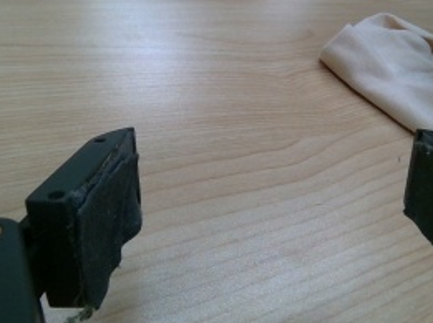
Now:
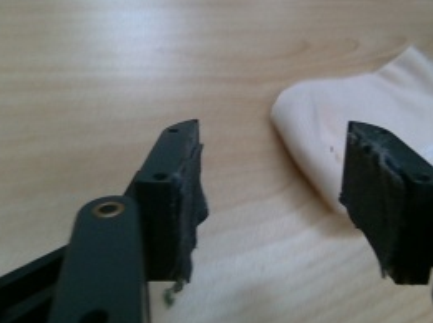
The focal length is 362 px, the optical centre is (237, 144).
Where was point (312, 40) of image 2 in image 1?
[316, 29]
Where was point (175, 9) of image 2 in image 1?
[191, 2]
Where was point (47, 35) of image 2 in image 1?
[81, 20]
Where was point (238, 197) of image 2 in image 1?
[251, 148]
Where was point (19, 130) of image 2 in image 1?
[60, 90]
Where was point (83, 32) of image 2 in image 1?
[112, 18]
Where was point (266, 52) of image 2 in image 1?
[274, 37]
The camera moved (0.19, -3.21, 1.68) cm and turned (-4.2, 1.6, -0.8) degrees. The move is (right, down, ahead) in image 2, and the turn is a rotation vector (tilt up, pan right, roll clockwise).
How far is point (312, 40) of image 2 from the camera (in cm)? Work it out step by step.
Match in image 1: (316, 29)
Lens distortion: small
Without the rotation = (316, 29) rotated by (4.2, -1.6, 0.8) degrees = (309, 1)
Disparity in y = 1 - 40 = -39 px
Pixels from centre = 1 - 144 = -143 px
Depth = (focal length * move down - pixels from centre * move ahead) / disparity = (362 * (-3.21) - (-143) * 1.68) / (-39) = (-1162.02 - (-240.24)) / (-39) = -921.78 / (-39) = 23.6 cm
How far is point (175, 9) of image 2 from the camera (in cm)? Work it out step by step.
Match in image 1: (191, 2)
Lens distortion: small
Without the rotation = (191, 2) rotated by (4.2, -1.6, 0.8) degrees = (181, -31)
Disparity in y = -31 - 9 = -40 px
Pixels from centre = -31 - 144 = -175 px
Depth = (focal length * move down - pixels from centre * move ahead) / disparity = (362 * (-3.21) - (-175) * 1.68) / (-40) = (-1162.02 - (-294)) / (-40) = -868.02 / (-40) = 21.7 cm
